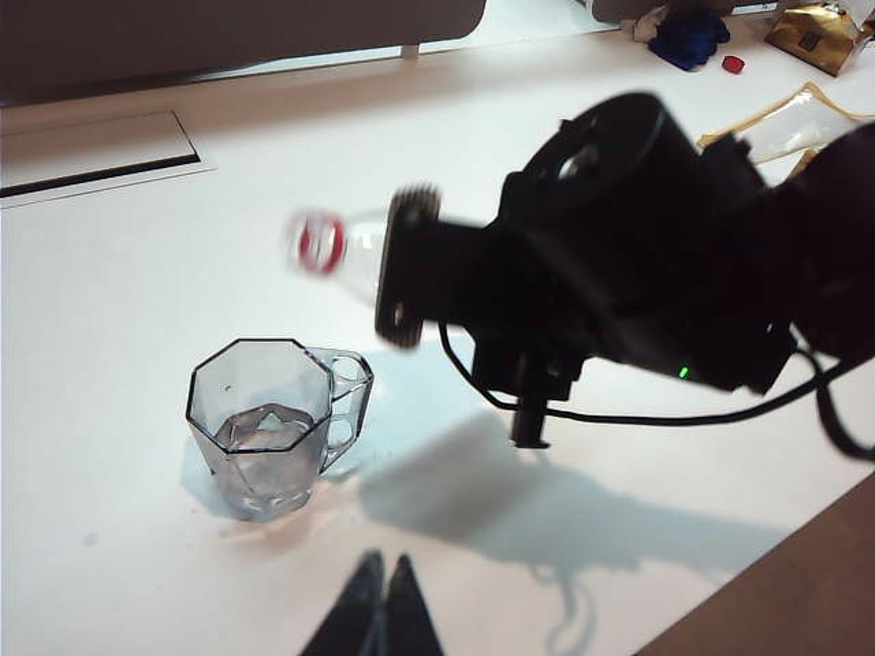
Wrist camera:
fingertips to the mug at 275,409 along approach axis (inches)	11.1
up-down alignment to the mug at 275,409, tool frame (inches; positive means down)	7.0
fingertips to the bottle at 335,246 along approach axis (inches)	8.8
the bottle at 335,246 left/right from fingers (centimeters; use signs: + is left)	4.9
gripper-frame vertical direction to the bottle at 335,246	down
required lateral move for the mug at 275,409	left
